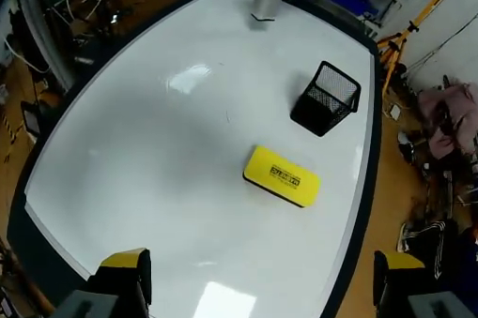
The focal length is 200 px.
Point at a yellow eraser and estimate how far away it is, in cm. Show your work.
Pixel: (270, 172)
Edges: (250, 160), (316, 195)
Apparent size = √((316 − 250)² + (195 − 160)²) = 75 px
Physical size ≈ 10.8 cm
Depth = focal length × physical size / apparent size = 200 × 10.8 / 75 = 28.8 cm
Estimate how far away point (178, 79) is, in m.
0.312
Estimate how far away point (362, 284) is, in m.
1.073
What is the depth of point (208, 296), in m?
0.222
